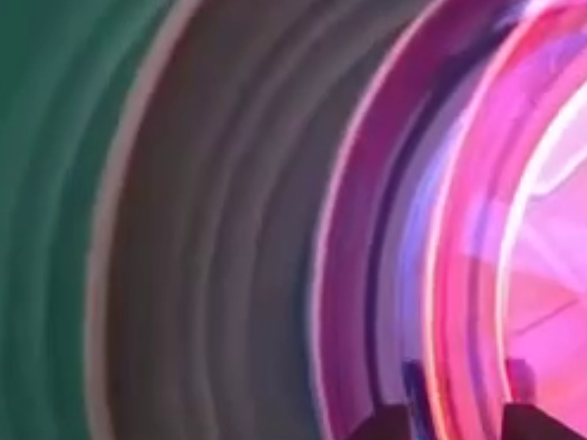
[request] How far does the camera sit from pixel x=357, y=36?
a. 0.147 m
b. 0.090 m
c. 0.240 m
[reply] a.
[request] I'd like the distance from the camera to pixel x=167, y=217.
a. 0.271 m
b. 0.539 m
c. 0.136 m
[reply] c.
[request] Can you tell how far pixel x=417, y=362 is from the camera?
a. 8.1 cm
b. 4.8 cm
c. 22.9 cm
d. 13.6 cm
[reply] d.
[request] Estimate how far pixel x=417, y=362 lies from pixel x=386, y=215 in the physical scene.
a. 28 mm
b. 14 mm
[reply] a.
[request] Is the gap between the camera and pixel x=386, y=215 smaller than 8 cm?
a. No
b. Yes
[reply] a.
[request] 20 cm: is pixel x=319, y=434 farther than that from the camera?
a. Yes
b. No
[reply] b.
